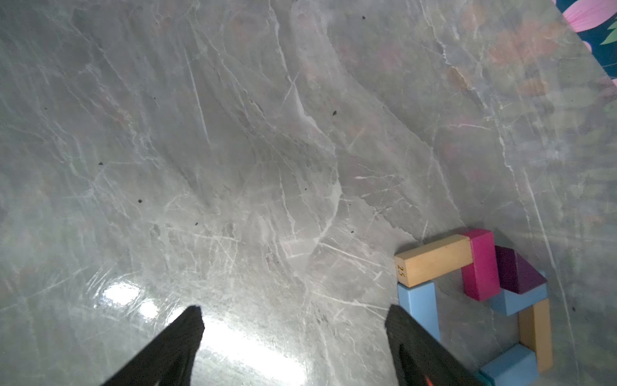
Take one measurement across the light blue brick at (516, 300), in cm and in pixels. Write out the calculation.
Actual size ≈ 6.3 cm
Endpoints: (489, 303), (546, 297)
Apparent size = √((546 - 489)² + (303 - 297)²) = 57 px
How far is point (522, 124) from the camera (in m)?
0.242
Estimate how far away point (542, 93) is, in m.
0.250
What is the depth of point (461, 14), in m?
0.219
